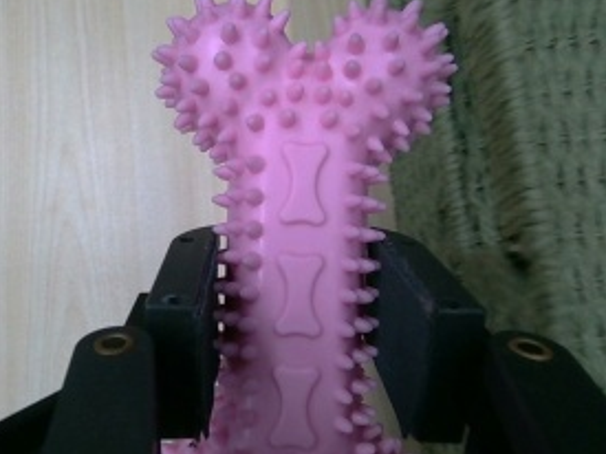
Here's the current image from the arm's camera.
Prompt: When you look at this picture and think about how far things are from the camera, which would you say is nearer, pixel (523, 87) or pixel (267, 413)?
Response: It's pixel (267, 413).

Prompt: Which object lies further away from the lens, pixel (373, 139) or pixel (166, 221)?
Response: Pixel (166, 221), by depth.

Prompt: Please determine how far apart pixel (428, 311) and pixel (166, 221) are. [cm] A rough figure will do.
Response: About 20 cm apart.

Prompt: the depth at pixel (265, 148), in cm? A rough figure will do.
Response: Somewhere near 8 cm.

Prompt: Work out how far pixel (428, 311) is from the camera's viewpoint. [cm] A rough figure will do.
Response: Estimated at 7 cm.

Prompt: Tell me the distance between the camera and pixel (589, 333). [cm] A rough figure will do.
Response: Close to 24 cm.

Prompt: Judging from the image, how far is pixel (267, 413) from pixel (589, 333), in cm? A rough figure will do.
Response: ~21 cm

